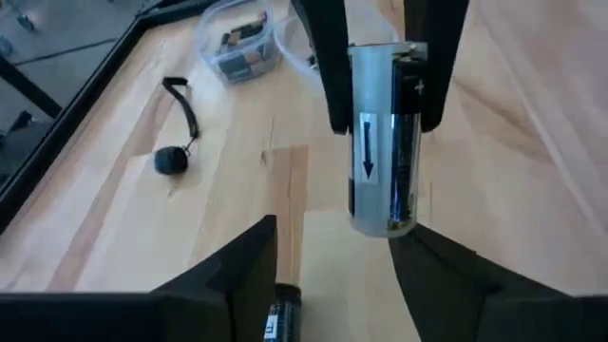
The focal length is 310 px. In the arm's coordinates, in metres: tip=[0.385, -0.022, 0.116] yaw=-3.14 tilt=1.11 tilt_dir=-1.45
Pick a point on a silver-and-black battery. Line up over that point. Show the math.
Silver-and-black battery: at (382, 142)
Going straight down, the gripper lands at: (363, 321)
Gap right in the picture ≈ 0.018 m
Gap up in the picture ≈ -0.003 m
Picture right, in the arm's axes = (cos(yaw), sin(yaw)) = (cos(-3.14), sin(-3.14)) = (-1.000, -0.002)
Picture up, in the arm's axes = (-sin(yaw), cos(yaw)) = (0.002, -1.000)
Move = gap right × picture right + gap up × picture up = 0.018 × (-1.000, -0.002) + (-0.003) × (0.002, -1.000) = (-0.018, 0.003) m
Goal = tip + move = (0.385, -0.022) + (-0.018, 0.003) = (0.367, -0.019) m
Distance to move = √((-0.018)² + 0.003²) = 0.018 m
Lined up to begin with (within 0.02 m)? 0.018 < 0.02, so yes
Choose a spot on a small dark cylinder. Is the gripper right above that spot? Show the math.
Small dark cylinder: at (280, 318)
Going straight down, the gripper lands at: (363, 321)
Gap right in the picture ≈ -0.048 m
Gap up in the picture ≈ 0.000 m
Picture right, in the arm's axes = (cos(yaw), sin(yaw)) = (cos(-3.14), sin(-3.14)) = (-1.000, -0.002)
Picture up, in the arm's axes = (-sin(yaw), cos(yaw)) = (0.002, -1.000)
Move = gap right × picture right + gap up × picture up = -0.048 × (-1.000, -0.002) + 0.000 × (0.002, -1.000) = (0.048, 0.000) m
Goal = tip + move = (0.385, -0.022) + (0.048, 0.000) = (0.433, -0.022) m
Distance to move = √(0.048² + 0.000²) = 0.048 m
Lined up (within 0.02 m)? 0.048 ≥ 0.02, so no
